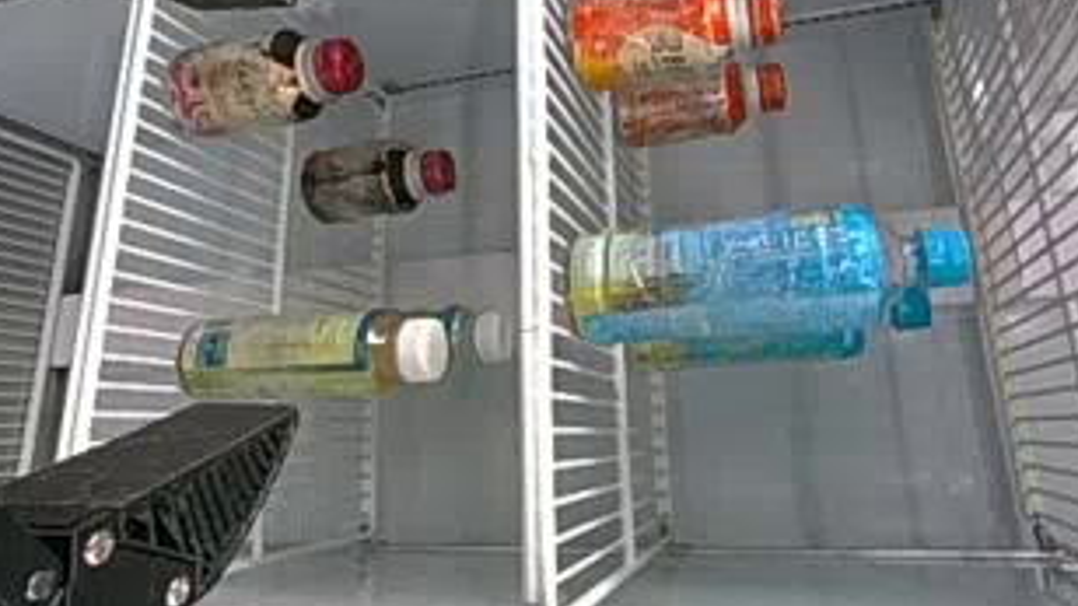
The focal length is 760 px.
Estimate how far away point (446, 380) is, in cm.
75.2
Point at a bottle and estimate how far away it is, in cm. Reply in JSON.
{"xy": [369, 176], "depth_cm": 63.5}
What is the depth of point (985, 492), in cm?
60.5
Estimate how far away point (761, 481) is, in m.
0.649
